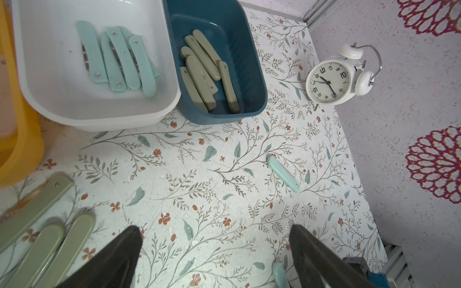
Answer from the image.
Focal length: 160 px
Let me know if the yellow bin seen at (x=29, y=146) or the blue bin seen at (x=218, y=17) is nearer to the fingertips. yellow bin
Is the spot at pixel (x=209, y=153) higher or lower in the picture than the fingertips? higher
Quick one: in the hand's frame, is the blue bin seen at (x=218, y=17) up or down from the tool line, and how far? up 6.1 inches
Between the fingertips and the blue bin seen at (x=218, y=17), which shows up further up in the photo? the blue bin seen at (x=218, y=17)
